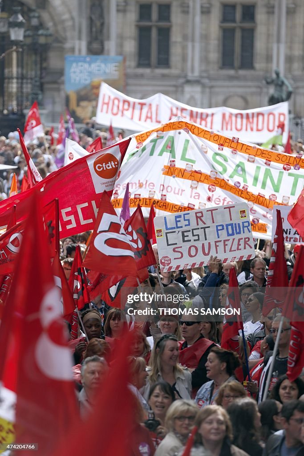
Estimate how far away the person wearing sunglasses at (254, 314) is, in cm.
1333.4
